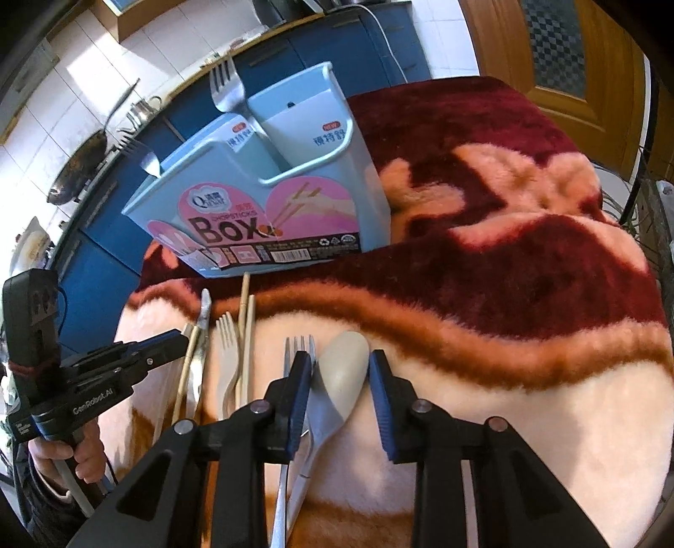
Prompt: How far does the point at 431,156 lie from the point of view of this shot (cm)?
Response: 17.9 centimeters

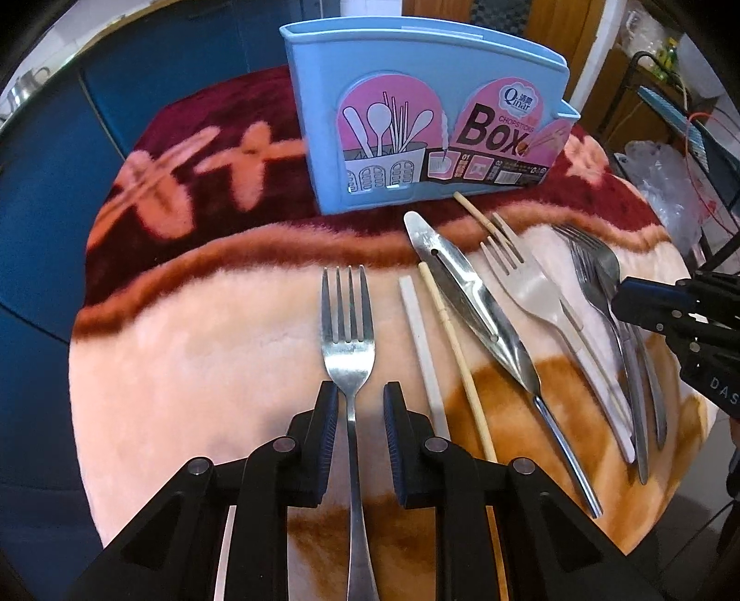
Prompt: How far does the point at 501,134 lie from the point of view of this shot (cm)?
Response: 12.4 centimeters

